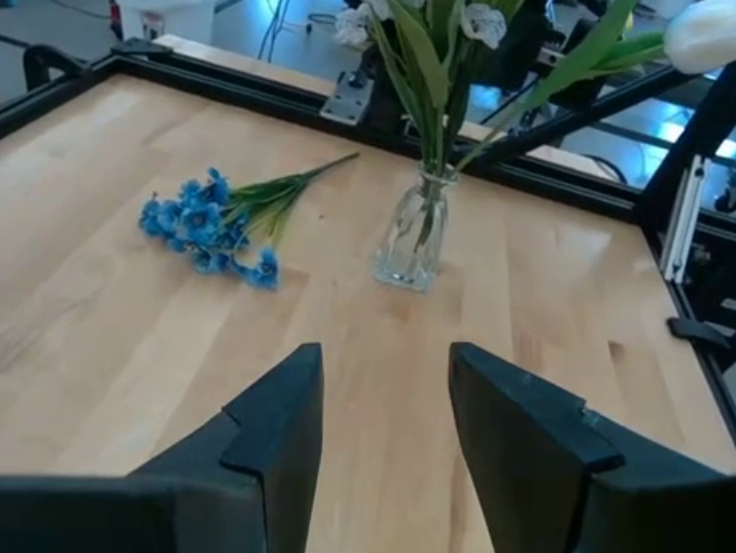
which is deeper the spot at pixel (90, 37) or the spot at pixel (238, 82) The spot at pixel (90, 37).
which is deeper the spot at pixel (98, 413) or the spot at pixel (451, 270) The spot at pixel (451, 270).
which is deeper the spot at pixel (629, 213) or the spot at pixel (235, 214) The spot at pixel (629, 213).
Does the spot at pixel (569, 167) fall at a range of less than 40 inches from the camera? Yes.
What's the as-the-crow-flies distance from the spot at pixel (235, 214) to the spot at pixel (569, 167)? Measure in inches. Roughly 19.2 inches.
